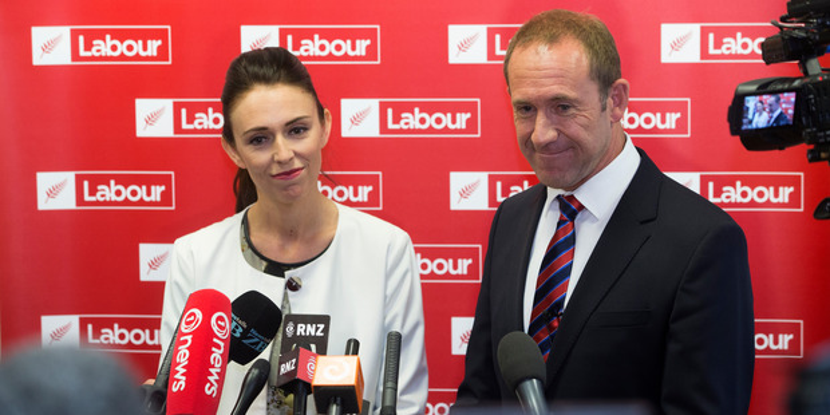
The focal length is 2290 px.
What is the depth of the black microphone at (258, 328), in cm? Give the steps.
Opposite edges: (251, 290), (250, 362)
True size across the line of sight ≈ 9.6 cm
Apparent size = √((251 − 250)² + (362 − 290)²) = 72 px
Distance from the camera = focal length × true size ÷ apparent size = 2290 × 9.6 ÷ 72 = 305.3 cm
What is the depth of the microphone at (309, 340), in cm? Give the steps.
Opposite edges: (300, 314), (290, 390)
True size across the line of sight ≈ 10.5 cm
Apparent size = √((300 − 290)² + (390 − 314)²) = 77 px
Distance from the camera = focal length × true size ÷ apparent size = 2290 × 10.5 ÷ 77 = 312.3 cm
